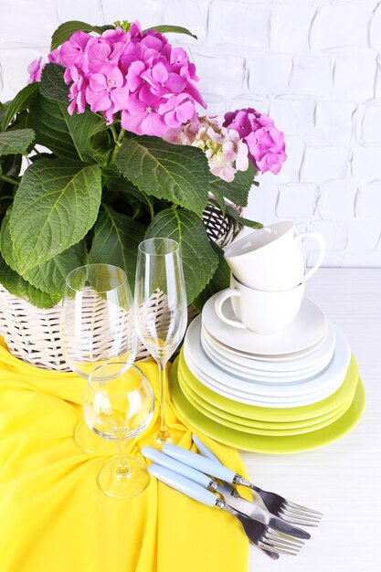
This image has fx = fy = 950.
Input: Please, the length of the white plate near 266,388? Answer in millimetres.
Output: 195
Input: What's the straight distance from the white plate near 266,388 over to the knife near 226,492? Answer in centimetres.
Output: 14.6
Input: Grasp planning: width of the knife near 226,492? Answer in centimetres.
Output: 1.8
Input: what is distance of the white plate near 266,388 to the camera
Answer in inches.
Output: 47.4
